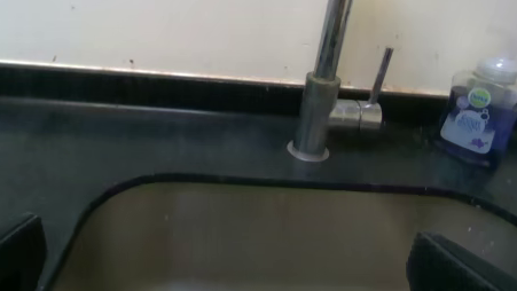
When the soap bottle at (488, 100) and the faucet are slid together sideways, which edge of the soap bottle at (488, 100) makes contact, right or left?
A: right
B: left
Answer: B
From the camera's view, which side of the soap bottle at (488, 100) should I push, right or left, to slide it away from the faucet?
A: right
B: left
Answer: B
